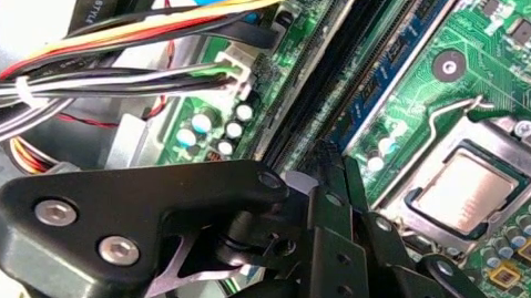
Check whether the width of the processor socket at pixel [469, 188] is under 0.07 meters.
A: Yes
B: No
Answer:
A
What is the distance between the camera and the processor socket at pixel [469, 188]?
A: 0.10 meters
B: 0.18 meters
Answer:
B
